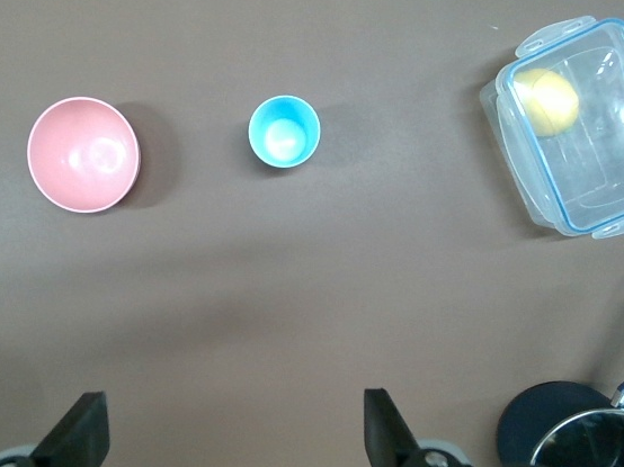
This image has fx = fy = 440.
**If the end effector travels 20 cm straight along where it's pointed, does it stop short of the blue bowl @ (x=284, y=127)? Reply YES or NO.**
YES.

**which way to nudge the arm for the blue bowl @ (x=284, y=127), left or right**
Right!

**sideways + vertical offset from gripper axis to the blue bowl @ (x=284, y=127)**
Right 3.6 cm, up 15.0 cm.

